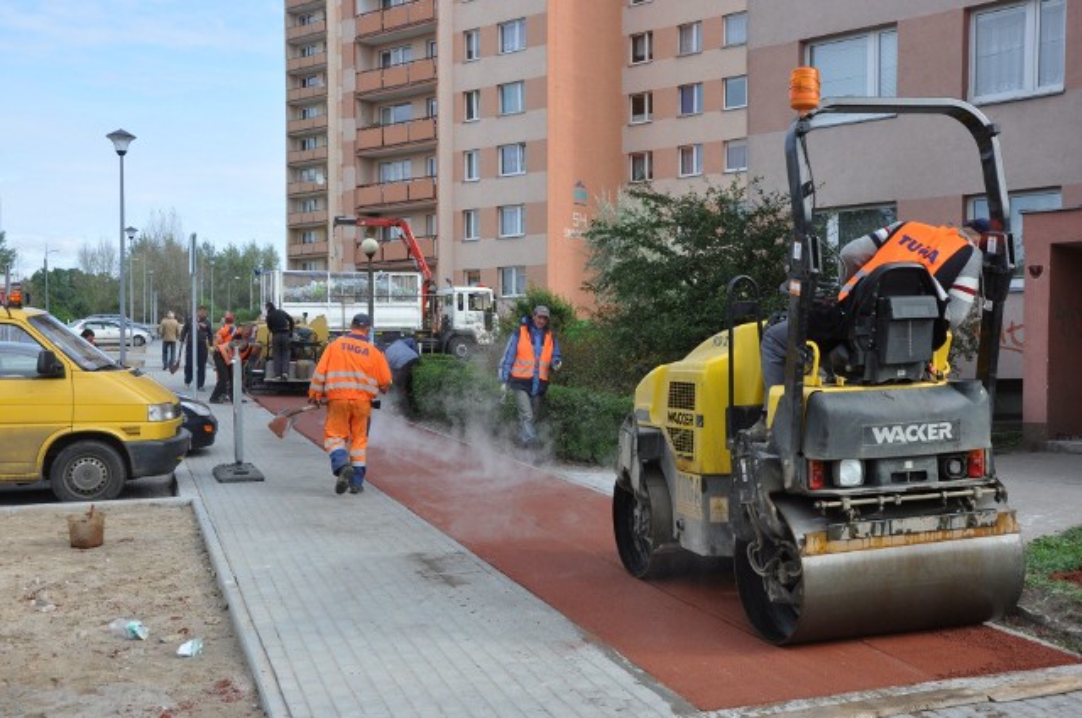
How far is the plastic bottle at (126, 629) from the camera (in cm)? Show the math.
Edge pixels: (108, 626), (149, 630)
True size ≈ 22.9 cm
Size in the image = √((149 - 108)² + (630 - 626)²) = 41 px
Focal length ≈ 1160 px
Distance from the camera = focal length × true size / size in the image = 1160 × 22.9 / 41 = 647.9 cm
